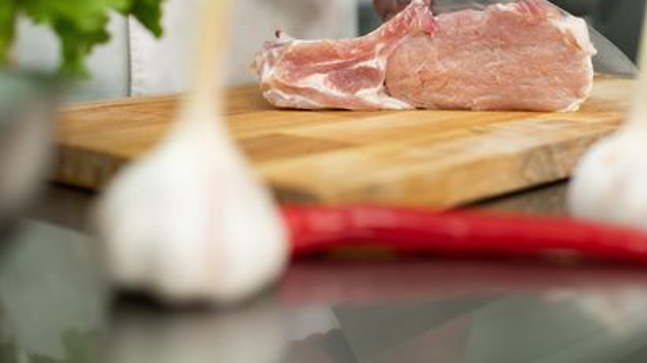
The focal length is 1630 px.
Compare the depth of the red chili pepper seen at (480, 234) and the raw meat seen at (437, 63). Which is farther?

The raw meat

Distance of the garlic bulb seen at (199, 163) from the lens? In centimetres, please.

About 45.9 cm

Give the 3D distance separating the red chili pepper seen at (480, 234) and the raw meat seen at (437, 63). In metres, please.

About 0.247 m

